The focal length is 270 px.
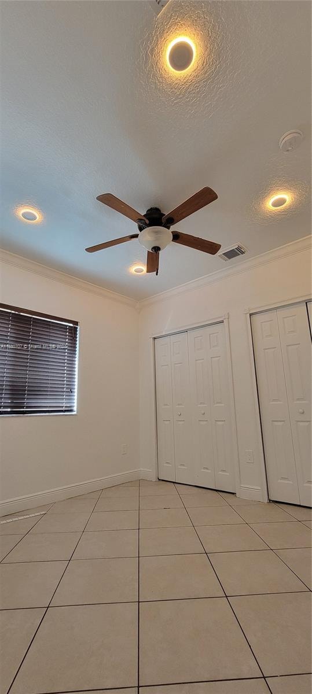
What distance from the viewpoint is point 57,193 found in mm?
2197

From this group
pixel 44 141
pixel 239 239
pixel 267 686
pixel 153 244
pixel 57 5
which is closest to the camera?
pixel 267 686

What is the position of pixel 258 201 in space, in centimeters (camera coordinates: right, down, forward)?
(89, -127, 236)

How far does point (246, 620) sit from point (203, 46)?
2.82 metres

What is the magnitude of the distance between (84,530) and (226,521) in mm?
1230

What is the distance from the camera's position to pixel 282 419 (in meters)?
2.92

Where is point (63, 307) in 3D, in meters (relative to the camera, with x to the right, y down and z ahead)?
(-1.21, -0.51, 3.54)

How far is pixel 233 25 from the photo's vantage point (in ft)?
4.21

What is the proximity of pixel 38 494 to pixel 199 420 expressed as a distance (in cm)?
207

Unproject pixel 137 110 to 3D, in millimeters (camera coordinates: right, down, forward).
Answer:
(-112, -1431, 1631)

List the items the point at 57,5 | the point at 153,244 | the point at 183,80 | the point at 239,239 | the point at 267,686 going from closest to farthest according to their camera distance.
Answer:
the point at 267,686, the point at 57,5, the point at 183,80, the point at 153,244, the point at 239,239

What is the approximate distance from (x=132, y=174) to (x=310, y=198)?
1.54m

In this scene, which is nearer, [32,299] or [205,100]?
[205,100]

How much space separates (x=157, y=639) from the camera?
1.21 m

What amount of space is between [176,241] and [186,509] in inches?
101

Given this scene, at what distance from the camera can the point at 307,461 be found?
2711 mm

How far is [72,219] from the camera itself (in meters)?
2.50

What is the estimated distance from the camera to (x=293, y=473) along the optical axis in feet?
9.17

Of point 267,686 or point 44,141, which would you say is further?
point 44,141

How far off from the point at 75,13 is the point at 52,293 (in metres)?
2.55

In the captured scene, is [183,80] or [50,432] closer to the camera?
[183,80]

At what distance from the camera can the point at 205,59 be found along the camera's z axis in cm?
139

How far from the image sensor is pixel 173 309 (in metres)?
4.14
